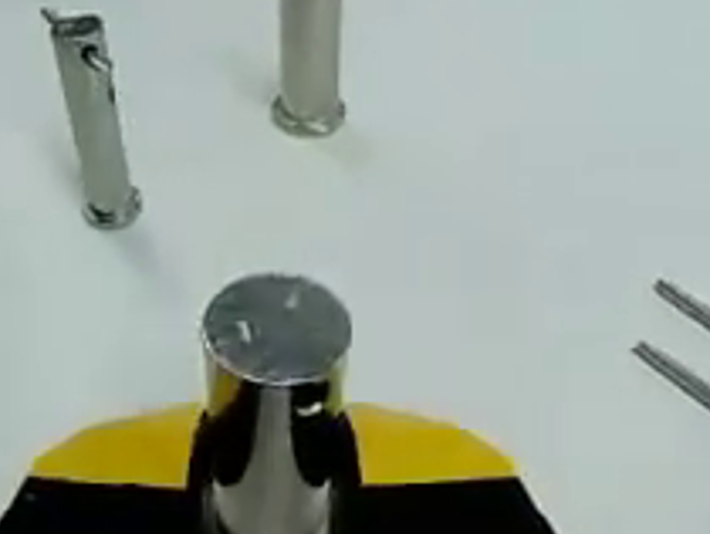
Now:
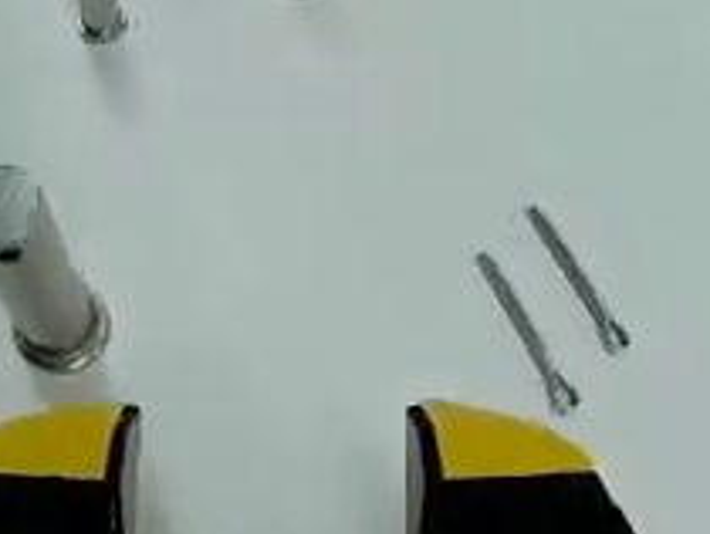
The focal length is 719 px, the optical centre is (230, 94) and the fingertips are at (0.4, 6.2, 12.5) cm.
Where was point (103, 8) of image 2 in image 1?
[112, 186]
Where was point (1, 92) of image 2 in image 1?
[10, 292]
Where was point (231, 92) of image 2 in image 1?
[293, 246]
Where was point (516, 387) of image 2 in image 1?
out of view
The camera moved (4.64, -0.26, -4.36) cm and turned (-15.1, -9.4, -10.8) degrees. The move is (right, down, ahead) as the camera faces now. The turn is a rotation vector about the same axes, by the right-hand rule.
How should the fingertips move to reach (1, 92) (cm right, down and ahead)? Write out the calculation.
Same point in image 1: (10, 292)
Lens distortion: large, but it has little effect on this depth
Without the rotation = (10, 292) rotated by (15.1, 9.4, 10.8) degrees = (125, 64)
Parallax in x = 125 − 1 = 124 px
Pixels from centre = 125 − 230 = -105 px
Depth = (focal length × move right − pixels from centre × move ahead) / parallax = (719 × 4.64 − (-105) × (-4.36)) / 124 = (3336.16 − 457.8) / 124 = 2878.36 / 124 = 23.2 cm
Right of the camera ≈ -7.7 cm
Down from the camera ≈ 0.0 cm
Offset = (right, down, depth) − fingertips = (-7.7, 0.0, 23.2) − (0.4, 6.2, 12.5) = (-8.1, -6.2, 10.7) cm
Would the fingertips close on that exact spot? no
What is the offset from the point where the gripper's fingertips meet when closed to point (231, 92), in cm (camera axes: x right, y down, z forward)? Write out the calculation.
Same point in image 1: (293, 246)
Lens distortion: small
Without the rotation = (293, 246) rotated by (15.1, 9.4, 10.8) degrees = (400, 77)
Parallax in x = 400 − 231 = 169 px
Pixels from centre = 400 − 230 = 170 px
Depth = (focal length × move right − pixels from centre × move ahead) / parallax = (719 × 4.64 − 170 × (-4.36)) / 169 = (3336.16 − (-741.2)) / 169 = 4077.36 / 169 = 24.1 cm
Right of the camera = (x − centre x) × depth / focal length = (231 − 230) × 24.1 / 719 = 0.0 cm
Down from the camera = (y − centre y) × depth / focal length = (92 − 94) × 24.1 / 719 = -0.1 cm
Offset = (right, down, depth) − fingertips = (0.0, -0.1, 24.1) − (0.4, 6.2, 12.5) = (-0.4, -6.3, 11.6) cm
Would the fingertips close on that exact spot? no
